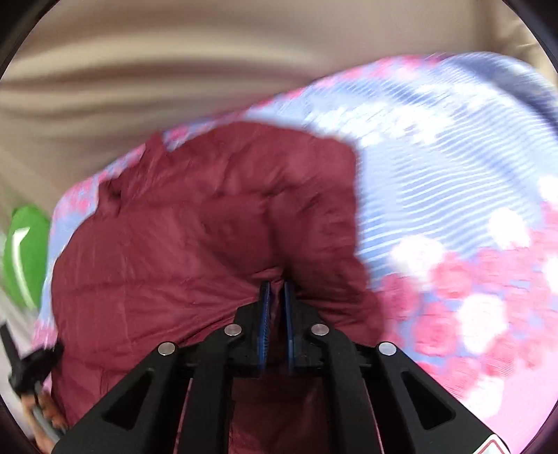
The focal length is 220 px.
Depth to the jacket located at <195, 238>, please. Give it in metres. Number only.

0.148

Check if the rose cover located at <453, 195> is closer to camera than the surface at <379, 148>.

yes

Which one is closer to the lens, the surface at <445, 243> or the surface at <184, 163>, in this image?

surface at <445, 243>

